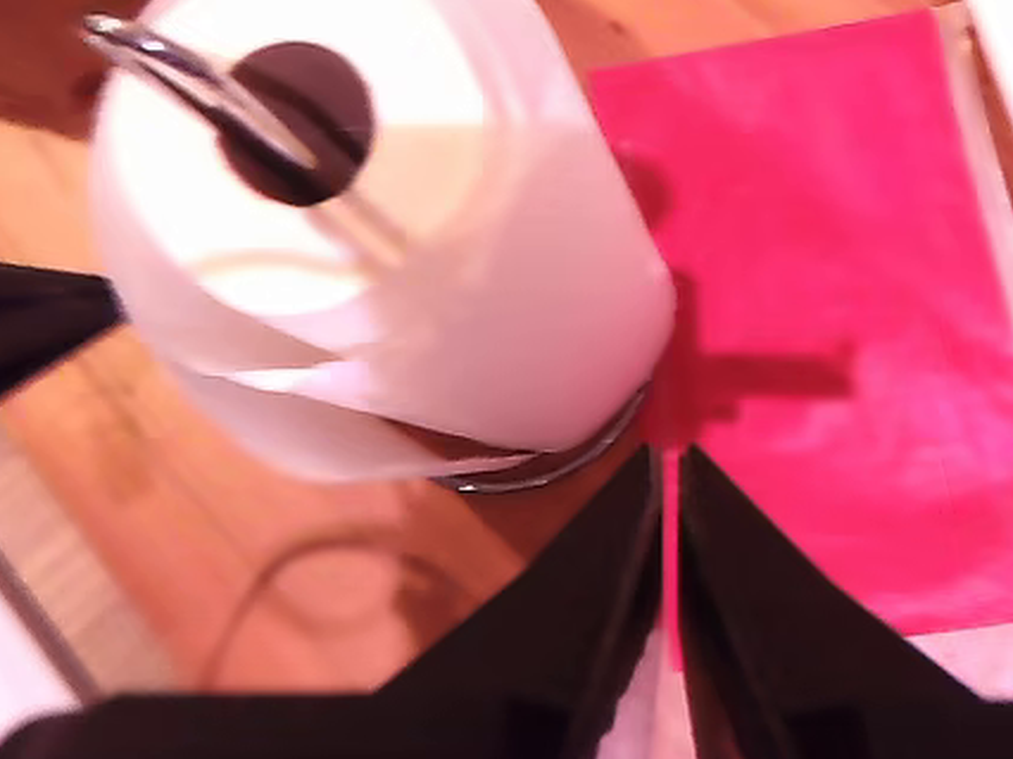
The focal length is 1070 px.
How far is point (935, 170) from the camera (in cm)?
45.9
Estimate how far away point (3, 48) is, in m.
0.536
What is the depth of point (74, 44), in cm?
53.2
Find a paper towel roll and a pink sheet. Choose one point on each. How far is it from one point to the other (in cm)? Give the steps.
Paper towel roll: pixel (469, 162), depth ≈ 23.0 cm
Pink sheet: pixel (842, 367), depth ≈ 44.2 cm
Gap in the image plane ≈ 13.5 cm
Depth gap = 44.2 − 23.0 = 21.2 cm
Straight-line distance = √(gap in the image plane² + depth gap²) = √(13.5² + 21.2²) = 25.1 cm
